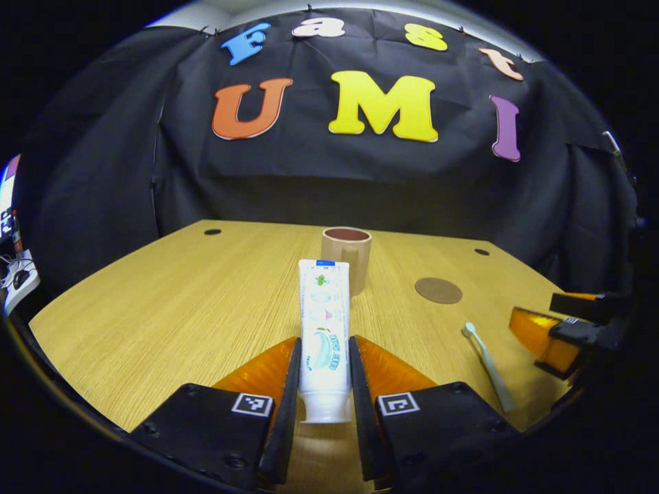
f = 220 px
Along the camera's viewing axis, the tube near (324, 329) is five inches out.
The depth of the spot at (312, 285) is six inches.
In this photo, of the spot at (245, 210) and the spot at (368, 109), the one closer to the camera is the spot at (368, 109).
From the viewpoint of this photo, the spot at (336, 178) is twenty-four inches away.
